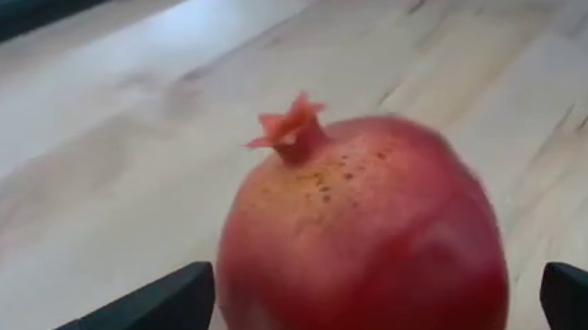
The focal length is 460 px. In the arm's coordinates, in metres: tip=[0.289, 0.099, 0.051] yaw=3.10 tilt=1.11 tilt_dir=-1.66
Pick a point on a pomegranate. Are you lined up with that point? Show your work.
Pomegranate: pixel (362, 278)
Where the gripper would land if lowered vertically: (387, 282)
Gap right in the picture ≈ -0.008 m
Gap up in the picture ≈ -0.008 m
Picture right, in the arm's axes = (cos(yaw), sin(yaw)) = (cos(3.10), sin(3.10)) = (-0.999, 0.042)
Picture up, in the arm's axes = (-sin(yaw), cos(yaw)) = (-0.042, -0.999)
Move = gap right × picture right + gap up × picture up = -0.008 × (-0.999, 0.042) + (-0.008) × (-0.042, -0.999) = (0.008, 0.008) m
Target = tip + move = (0.289, 0.099) + (0.008, 0.008) = (0.297, 0.107) m
Distance to move = √(0.008² + 0.008²) = 0.011 m
Lined up (within 0.02 m)? 0.011 < 0.02, so yes
